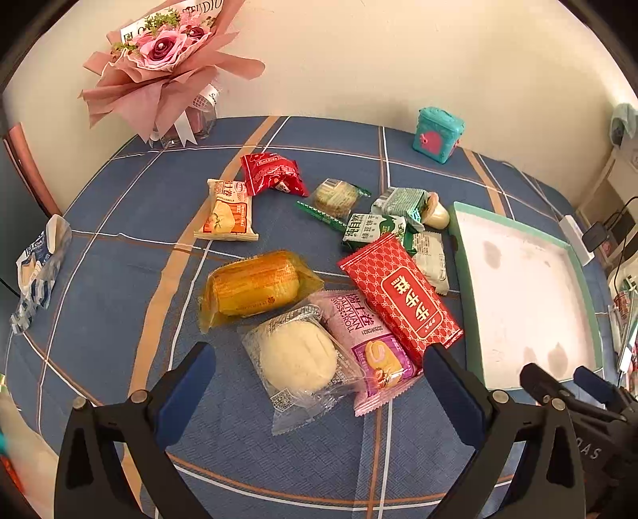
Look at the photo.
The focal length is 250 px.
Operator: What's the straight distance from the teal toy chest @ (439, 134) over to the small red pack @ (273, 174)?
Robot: 29.7 centimeters
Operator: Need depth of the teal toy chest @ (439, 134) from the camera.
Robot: 33.6 centimeters
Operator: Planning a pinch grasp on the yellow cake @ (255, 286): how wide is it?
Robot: 4.6 centimeters
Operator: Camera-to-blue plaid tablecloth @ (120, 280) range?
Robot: 22.5 centimeters
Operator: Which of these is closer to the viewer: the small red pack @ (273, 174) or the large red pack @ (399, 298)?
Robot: the large red pack
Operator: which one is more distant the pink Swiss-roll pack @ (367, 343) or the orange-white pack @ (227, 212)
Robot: the orange-white pack
